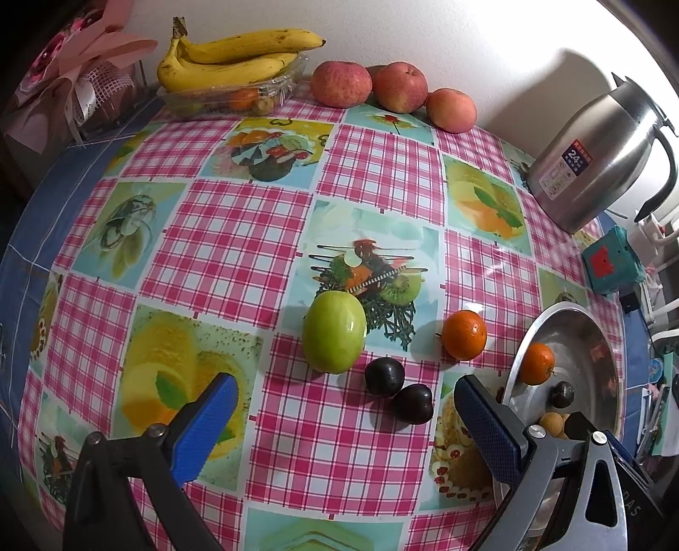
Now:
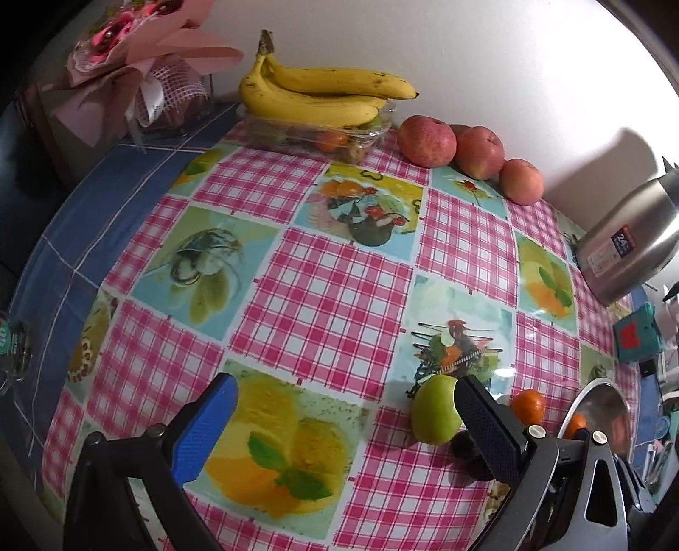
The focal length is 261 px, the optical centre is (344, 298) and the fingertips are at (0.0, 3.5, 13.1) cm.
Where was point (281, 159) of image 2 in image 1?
[198, 125]
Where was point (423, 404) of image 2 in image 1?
[310, 324]
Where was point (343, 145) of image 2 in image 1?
[251, 100]
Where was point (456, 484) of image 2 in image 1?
[382, 428]
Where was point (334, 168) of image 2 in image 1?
[245, 123]
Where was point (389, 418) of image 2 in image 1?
[286, 347]
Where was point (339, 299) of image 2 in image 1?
[234, 233]
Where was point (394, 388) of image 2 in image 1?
[289, 313]
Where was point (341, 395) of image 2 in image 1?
[234, 325]
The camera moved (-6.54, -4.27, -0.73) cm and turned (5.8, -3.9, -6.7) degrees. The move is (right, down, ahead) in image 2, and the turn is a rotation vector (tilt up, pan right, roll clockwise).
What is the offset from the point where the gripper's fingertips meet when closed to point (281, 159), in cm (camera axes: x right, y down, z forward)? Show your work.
Same point in image 1: (198, 125)
Lens distortion: too large to triangulate
Depth by eye: about 27.4 cm
Right of the camera: about -7.4 cm
Down from the camera: about -16.7 cm
From the fingertips = (right, down, depth) - fingertips = (-7.4, -16.7, 27.4) - (0.0, 3.5, 13.1) = (-7.4, -20.2, 14.3) cm
Between the fingers? no
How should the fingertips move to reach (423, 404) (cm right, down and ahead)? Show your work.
Same point in image 1: (310, 324)
Lens distortion: too large to triangulate
Depth by eye: about 15.8 cm
Right of the camera: about 5.3 cm
Down from the camera: about 7.1 cm
From the fingertips = (right, down, depth) - fingertips = (5.3, 7.1, 15.8) - (0.0, 3.5, 13.1) = (5.3, 3.6, 2.7) cm
Between the fingers? no
